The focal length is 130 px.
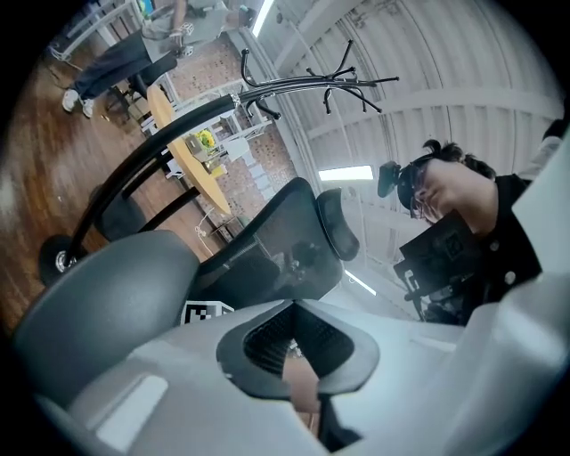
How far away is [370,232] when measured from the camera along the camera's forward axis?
229.1 cm

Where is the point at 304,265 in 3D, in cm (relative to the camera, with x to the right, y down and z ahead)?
(6.0, 12.8, 46.9)

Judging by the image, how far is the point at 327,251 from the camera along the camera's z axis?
1.730ft

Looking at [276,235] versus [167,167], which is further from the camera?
[167,167]

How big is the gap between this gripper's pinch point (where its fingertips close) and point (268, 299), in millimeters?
346

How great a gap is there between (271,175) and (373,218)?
194.6 cm

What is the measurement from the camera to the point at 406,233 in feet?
5.268

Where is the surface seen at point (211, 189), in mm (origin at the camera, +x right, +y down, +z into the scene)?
(-390, -211, 625)

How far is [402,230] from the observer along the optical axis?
1.615 metres

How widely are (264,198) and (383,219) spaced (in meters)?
2.069

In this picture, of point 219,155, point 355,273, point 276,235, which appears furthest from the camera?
point 355,273

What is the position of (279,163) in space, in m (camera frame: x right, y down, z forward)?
(-0.152, -1.266, 2.391)

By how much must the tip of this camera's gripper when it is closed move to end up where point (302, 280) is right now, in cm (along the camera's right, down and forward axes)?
(4.7, 12.8, 35.9)

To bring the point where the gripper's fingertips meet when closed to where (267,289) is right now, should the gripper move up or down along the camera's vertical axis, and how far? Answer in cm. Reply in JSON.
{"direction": "down", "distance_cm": 13.3}

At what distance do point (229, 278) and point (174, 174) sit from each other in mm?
2123

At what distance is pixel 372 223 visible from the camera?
6.973 feet

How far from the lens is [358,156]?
169.8 centimetres

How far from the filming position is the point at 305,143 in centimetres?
211.4

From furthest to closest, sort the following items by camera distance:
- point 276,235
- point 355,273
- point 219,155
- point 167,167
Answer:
point 355,273 → point 167,167 → point 219,155 → point 276,235

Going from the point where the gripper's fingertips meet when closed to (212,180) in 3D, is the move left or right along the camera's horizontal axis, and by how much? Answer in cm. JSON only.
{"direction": "left", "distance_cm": 53.2}

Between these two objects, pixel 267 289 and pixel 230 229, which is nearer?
pixel 267 289

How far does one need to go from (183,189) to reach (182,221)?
945 mm

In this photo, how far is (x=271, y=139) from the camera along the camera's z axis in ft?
7.247

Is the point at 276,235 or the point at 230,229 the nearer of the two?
the point at 276,235

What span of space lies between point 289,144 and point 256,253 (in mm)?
2573

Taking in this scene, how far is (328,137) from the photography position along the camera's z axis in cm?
185.3

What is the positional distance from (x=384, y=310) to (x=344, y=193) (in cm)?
301.0
